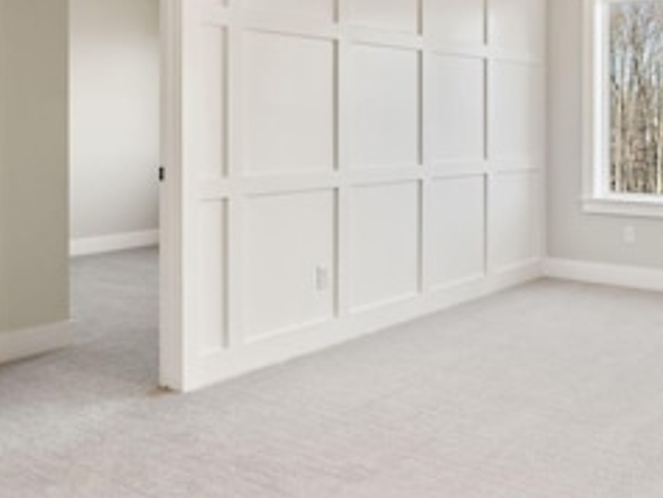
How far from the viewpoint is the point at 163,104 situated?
12.8ft

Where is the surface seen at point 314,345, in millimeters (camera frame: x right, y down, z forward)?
(-61, 483, 4589)

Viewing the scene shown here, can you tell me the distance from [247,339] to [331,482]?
140 centimetres

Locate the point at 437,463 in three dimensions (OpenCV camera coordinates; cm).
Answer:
(39, 73, 307)

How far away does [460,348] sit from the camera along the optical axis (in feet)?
14.8

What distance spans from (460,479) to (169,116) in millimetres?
2015

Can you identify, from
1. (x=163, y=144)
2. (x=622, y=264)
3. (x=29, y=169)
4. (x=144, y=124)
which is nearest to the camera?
(x=163, y=144)

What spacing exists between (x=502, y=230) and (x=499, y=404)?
2497mm

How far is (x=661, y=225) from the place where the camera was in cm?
576

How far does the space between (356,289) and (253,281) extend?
766mm

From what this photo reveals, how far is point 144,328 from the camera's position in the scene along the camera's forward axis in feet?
17.4

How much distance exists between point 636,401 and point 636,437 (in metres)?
0.42

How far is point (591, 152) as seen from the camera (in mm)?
6096

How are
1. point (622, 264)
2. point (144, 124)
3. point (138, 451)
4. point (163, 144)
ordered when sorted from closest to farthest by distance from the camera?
point (138, 451), point (163, 144), point (622, 264), point (144, 124)

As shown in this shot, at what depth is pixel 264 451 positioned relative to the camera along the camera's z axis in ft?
10.7

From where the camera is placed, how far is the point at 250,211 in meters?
4.22

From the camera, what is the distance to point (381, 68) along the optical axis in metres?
4.86

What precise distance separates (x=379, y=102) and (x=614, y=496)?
277 cm

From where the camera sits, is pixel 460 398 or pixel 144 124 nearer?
pixel 460 398

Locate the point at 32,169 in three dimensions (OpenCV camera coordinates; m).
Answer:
(-1.54, -0.44, 4.75)

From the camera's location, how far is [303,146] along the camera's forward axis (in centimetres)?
445

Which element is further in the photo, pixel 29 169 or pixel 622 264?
pixel 622 264
